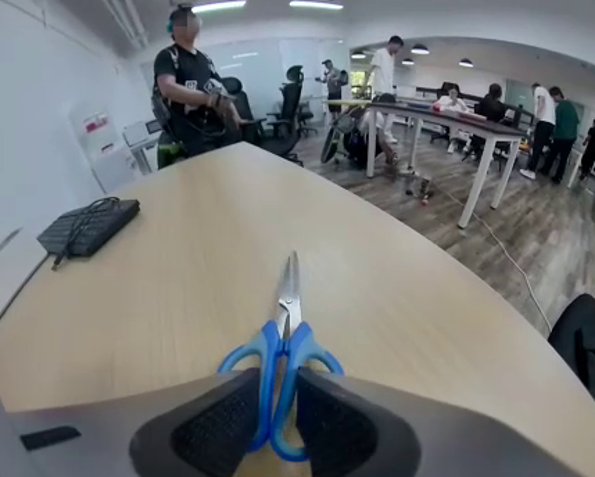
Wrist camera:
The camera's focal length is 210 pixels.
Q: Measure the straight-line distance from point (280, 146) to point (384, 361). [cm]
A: 205.4
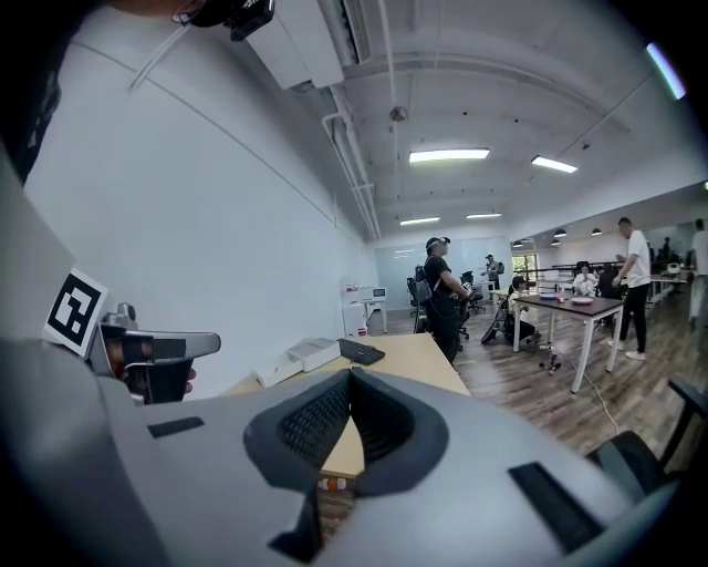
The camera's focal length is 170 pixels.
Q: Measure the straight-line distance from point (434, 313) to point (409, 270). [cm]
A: 374.3
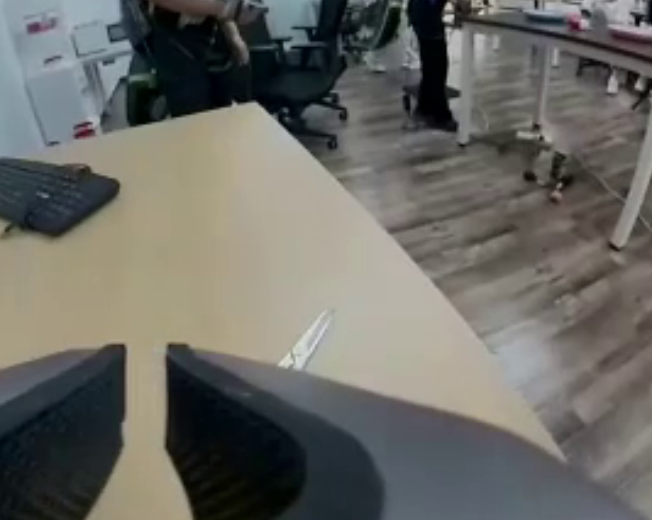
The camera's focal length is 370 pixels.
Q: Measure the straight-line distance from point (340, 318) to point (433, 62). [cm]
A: 234.1
